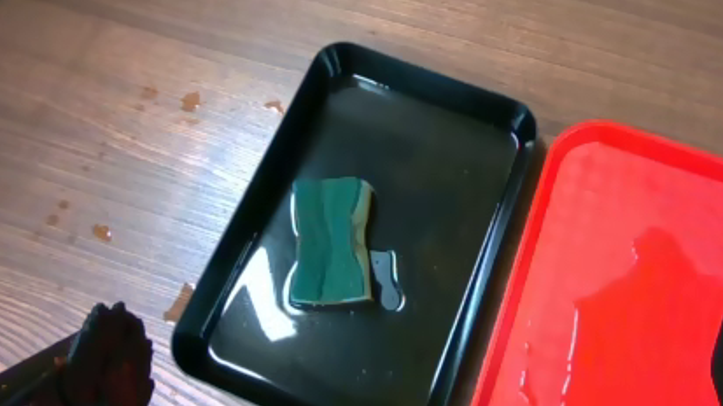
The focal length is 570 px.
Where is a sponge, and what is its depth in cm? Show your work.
Position in the image: (331, 202)
Opposite edges: (330, 179), (330, 305)
Span in the image = 305 - 179 = 126 px
Real span: about 9.1 cm
Distance = focal length * real span / span in the image = 570 * 9.1 / 126 = 41.2 cm
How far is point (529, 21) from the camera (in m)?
0.517
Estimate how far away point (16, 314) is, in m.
0.420
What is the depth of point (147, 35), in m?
0.510
